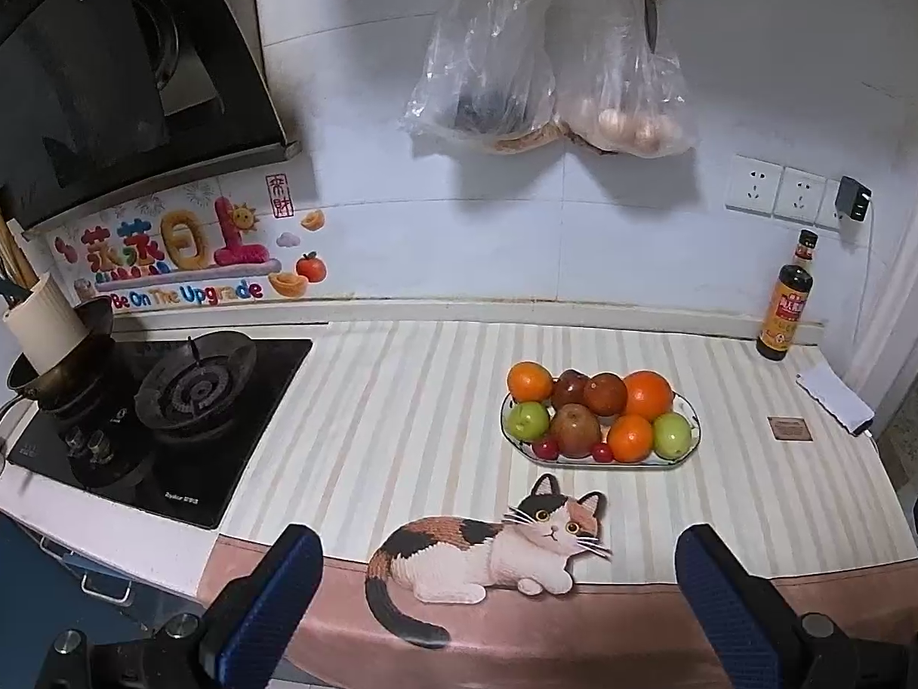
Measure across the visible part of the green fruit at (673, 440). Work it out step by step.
True size ≈ 6.1 cm
Endpoints: (672, 412), (674, 460)
Apparent size = √((674 - 672)² + (460 - 412)²) = 48 px
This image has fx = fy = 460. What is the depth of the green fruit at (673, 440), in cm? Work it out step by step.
Distance = focal length × true size / apparent size = 460 × 6.1 / 48 = 58.5 cm
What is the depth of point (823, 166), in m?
0.548
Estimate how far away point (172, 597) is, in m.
0.473
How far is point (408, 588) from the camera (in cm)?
47.9
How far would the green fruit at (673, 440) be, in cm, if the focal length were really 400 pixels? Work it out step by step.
Distance = focal length × true size / apparent size = 400 × 6.1 / 48 = 50.8 cm
